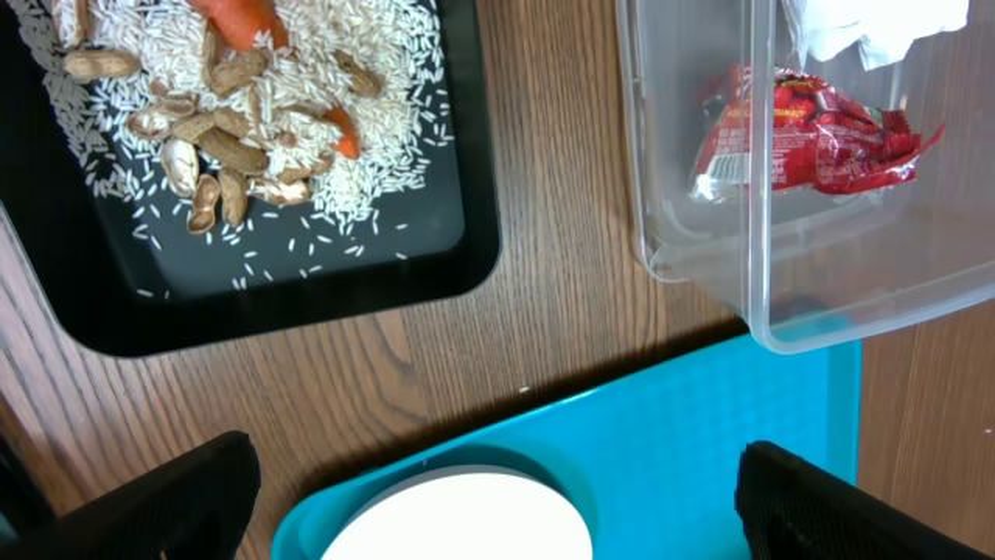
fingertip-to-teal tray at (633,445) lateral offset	right: 3.6 inches
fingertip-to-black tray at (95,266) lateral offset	left: 7.2 inches
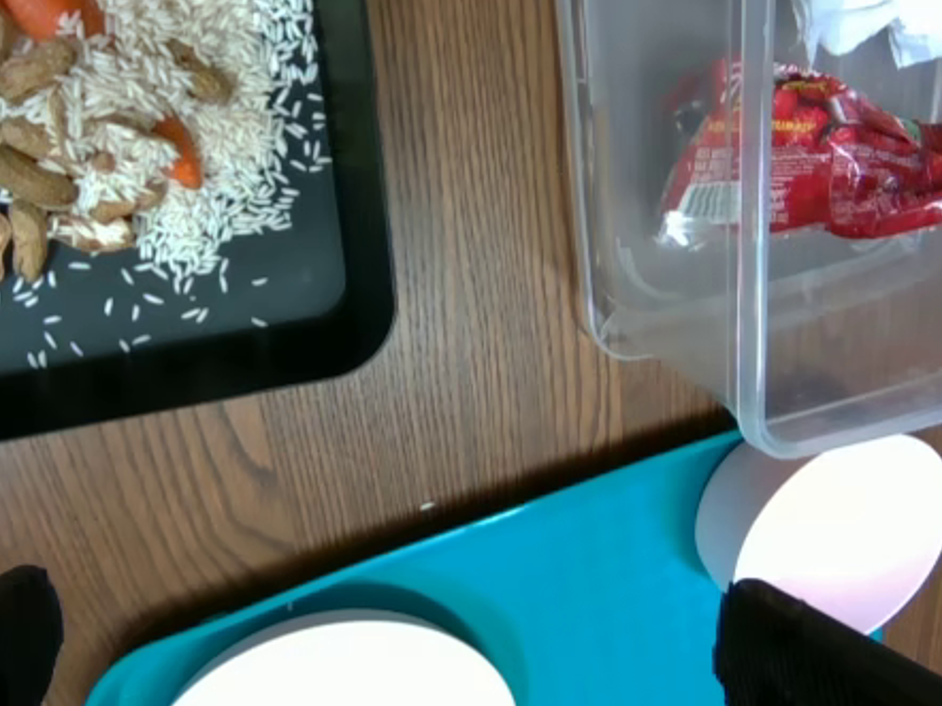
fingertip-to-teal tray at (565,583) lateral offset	right: 3.4 inches
